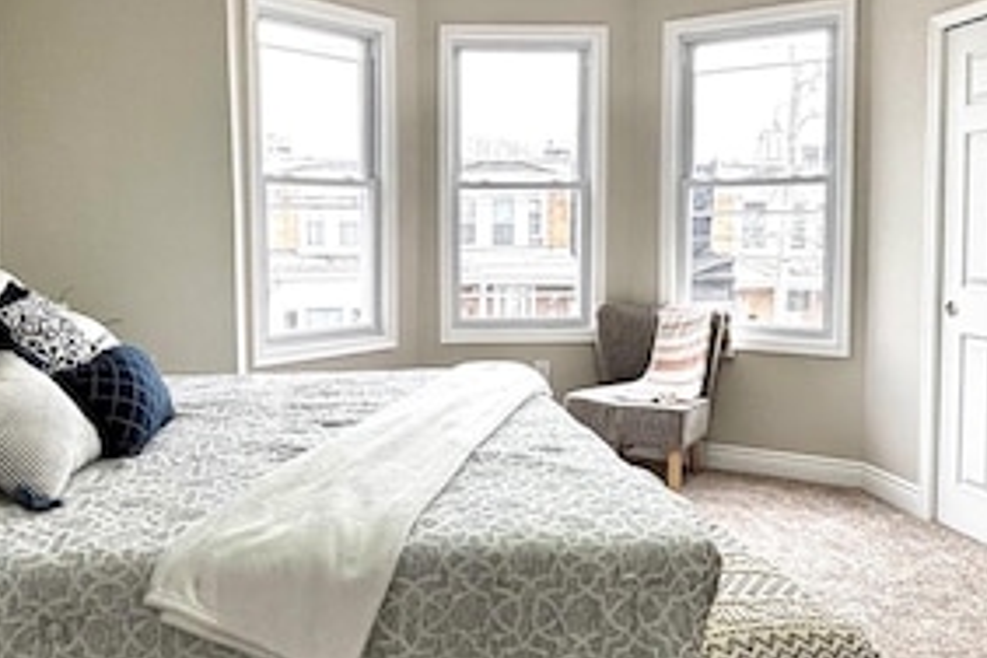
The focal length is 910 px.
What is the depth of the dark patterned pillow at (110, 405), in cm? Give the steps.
Edge pixels: (94, 354), (149, 444)
Actual size ≈ 24.2 cm
Apparent size = √((149 − 94)² + (444 − 354)²) = 105 px
Depth = focal length × actual size ÷ apparent size = 910 × 24.2 ÷ 105 = 209.7 cm
